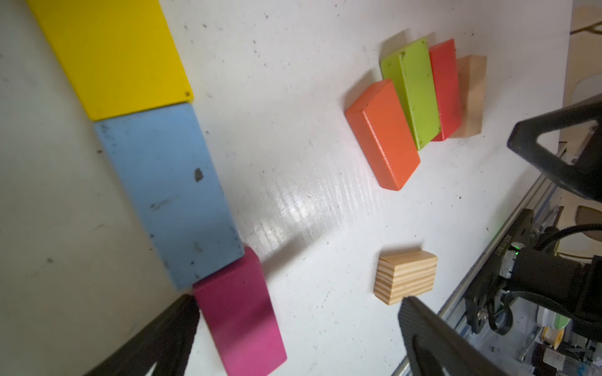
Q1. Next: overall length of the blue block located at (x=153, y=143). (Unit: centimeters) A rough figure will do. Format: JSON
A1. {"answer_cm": 6}

